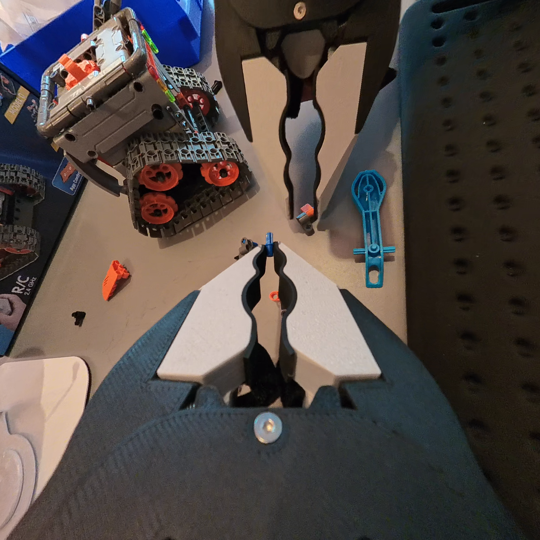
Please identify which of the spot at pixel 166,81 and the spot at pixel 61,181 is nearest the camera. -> the spot at pixel 166,81
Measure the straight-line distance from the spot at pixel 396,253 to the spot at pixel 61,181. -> ~0.416 meters
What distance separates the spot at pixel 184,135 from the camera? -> ~0.196 meters
